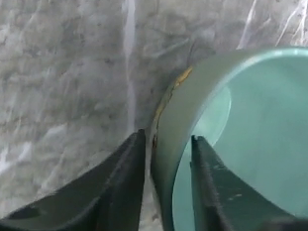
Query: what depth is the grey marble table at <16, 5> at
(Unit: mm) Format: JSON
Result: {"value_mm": 141}
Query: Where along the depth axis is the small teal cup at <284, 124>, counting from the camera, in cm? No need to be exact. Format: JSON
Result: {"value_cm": 17}
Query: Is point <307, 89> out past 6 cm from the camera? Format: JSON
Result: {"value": true}
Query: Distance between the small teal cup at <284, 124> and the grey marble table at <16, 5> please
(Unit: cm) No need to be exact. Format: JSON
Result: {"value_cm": 12}
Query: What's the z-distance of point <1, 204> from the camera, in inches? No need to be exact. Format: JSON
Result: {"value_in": 7}
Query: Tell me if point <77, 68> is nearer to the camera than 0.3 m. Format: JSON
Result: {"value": true}
